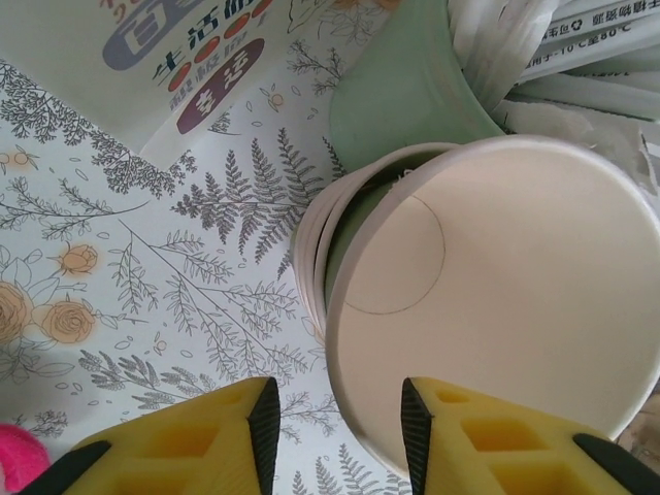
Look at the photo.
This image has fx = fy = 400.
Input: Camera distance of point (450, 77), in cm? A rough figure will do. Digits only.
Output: 14
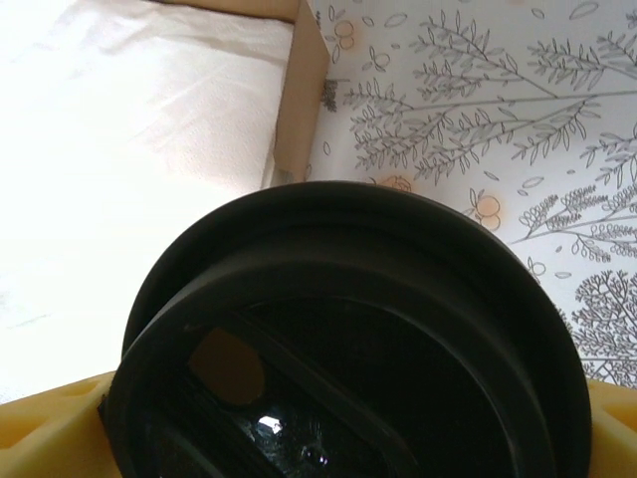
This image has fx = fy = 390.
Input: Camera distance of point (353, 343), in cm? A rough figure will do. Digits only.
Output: 7
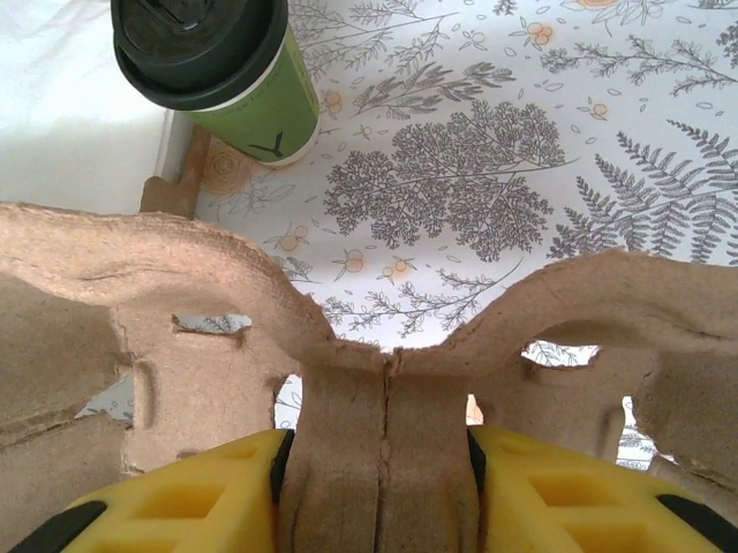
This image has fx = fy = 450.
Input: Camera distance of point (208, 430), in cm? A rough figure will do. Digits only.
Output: 11
